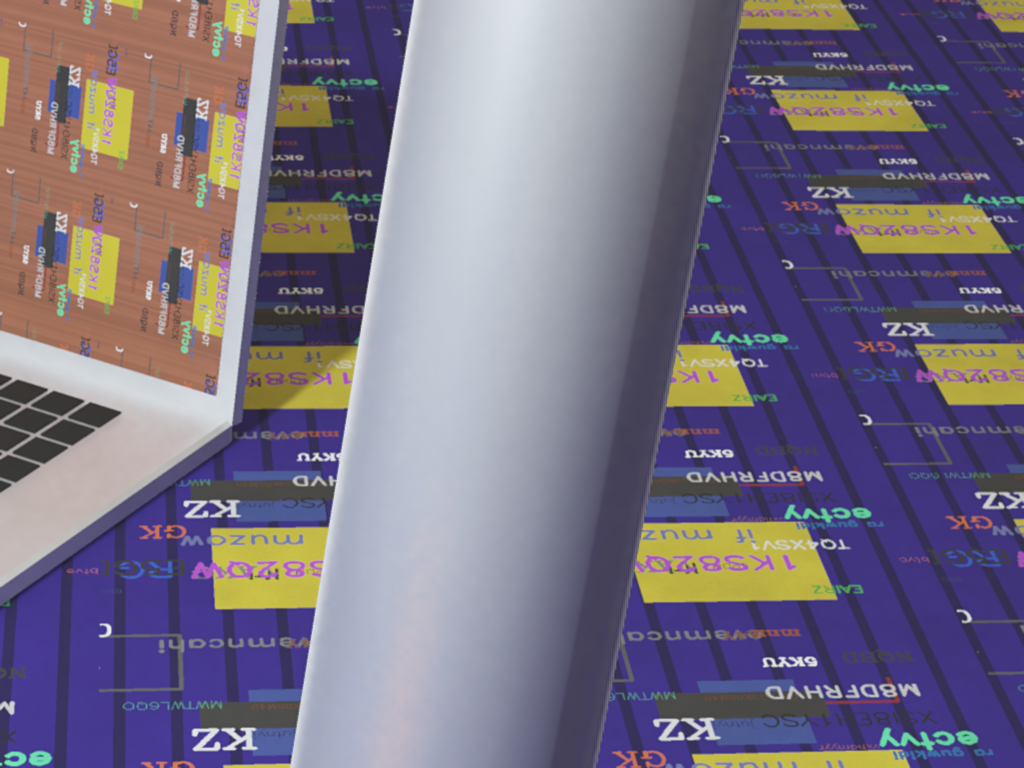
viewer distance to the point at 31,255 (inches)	47.9
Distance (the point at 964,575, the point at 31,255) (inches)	16.6
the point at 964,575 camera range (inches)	44.5
